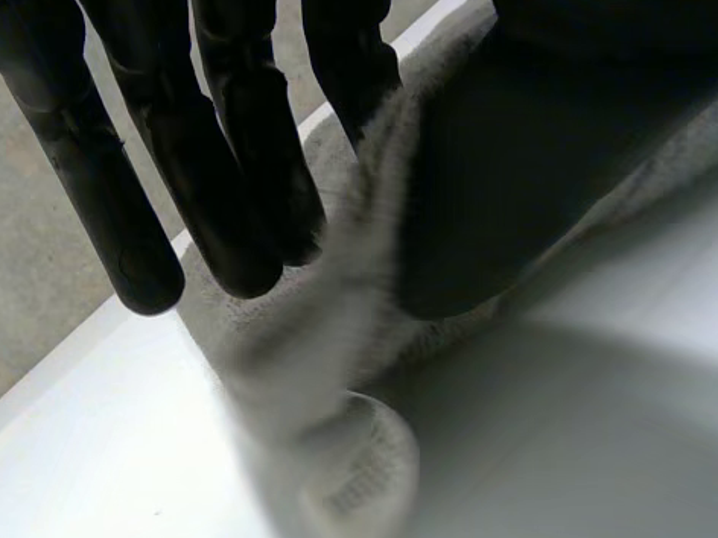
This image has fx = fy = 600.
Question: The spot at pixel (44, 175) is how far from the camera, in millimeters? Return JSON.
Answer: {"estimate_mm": 559}

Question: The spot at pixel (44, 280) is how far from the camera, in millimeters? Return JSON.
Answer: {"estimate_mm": 573}

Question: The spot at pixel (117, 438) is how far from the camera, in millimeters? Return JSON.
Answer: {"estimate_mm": 268}

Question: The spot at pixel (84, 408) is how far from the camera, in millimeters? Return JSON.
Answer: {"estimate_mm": 336}

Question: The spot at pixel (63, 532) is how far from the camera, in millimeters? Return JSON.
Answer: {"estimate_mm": 233}

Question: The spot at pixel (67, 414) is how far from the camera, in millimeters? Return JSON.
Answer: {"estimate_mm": 352}

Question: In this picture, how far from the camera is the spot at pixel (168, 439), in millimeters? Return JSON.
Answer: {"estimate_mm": 233}

